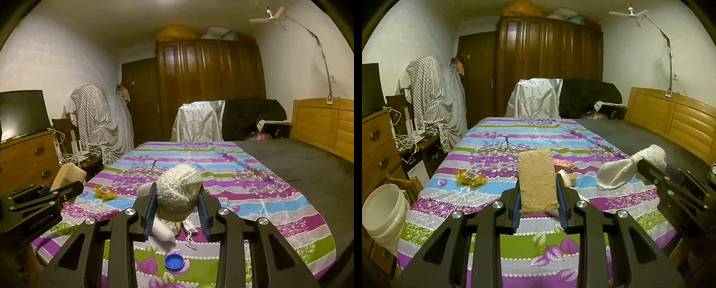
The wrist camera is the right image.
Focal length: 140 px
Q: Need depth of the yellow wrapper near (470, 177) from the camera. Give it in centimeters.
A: about 37.6 cm
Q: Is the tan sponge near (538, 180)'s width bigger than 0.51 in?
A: yes
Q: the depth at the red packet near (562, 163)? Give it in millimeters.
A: about 510 mm
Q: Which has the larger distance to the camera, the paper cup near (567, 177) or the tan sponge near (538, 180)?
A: the paper cup
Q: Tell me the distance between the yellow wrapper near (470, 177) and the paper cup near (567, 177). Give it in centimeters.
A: about 29.0 cm
